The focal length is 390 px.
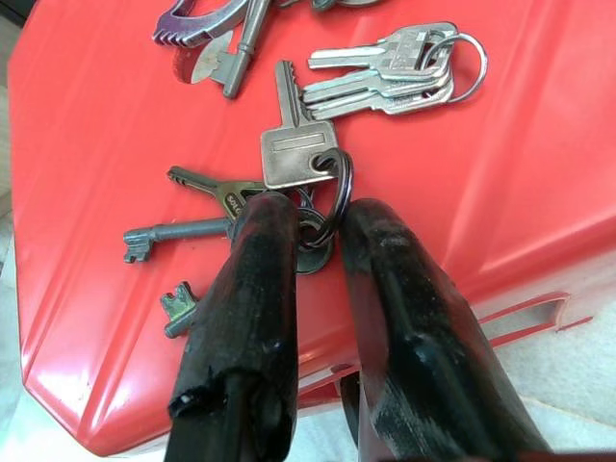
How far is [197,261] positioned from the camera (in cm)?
12.8

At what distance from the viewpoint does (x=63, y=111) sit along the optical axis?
0.629 feet

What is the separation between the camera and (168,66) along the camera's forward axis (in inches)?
6.35

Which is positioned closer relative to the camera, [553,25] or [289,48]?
[553,25]

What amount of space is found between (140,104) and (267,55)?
0.06 metres

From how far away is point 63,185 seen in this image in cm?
17.5

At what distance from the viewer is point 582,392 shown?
46.5cm

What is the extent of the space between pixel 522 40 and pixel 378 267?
7.4 centimetres

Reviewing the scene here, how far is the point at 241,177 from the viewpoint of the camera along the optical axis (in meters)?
0.12

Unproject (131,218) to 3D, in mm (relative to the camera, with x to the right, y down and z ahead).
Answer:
(-67, -3, 148)

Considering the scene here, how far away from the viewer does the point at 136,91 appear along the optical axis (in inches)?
6.59

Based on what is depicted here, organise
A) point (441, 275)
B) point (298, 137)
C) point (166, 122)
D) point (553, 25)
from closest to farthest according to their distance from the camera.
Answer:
point (441, 275) → point (553, 25) → point (298, 137) → point (166, 122)

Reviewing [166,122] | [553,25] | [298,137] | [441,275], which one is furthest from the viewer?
[166,122]

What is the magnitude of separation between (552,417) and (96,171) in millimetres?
557

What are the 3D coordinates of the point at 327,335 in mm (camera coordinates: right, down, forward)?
(6, 31, 110)

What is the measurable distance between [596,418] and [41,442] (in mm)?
938

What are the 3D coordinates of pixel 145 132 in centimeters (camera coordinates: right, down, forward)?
(-6.5, -3.8, 15.7)

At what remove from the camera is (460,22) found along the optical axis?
0.10m

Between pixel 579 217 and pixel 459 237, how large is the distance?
0.03 m

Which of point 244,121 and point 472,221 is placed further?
point 244,121

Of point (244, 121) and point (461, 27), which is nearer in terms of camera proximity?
point (461, 27)

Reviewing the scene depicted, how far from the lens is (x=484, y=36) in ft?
0.33

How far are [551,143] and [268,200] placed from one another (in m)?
0.07
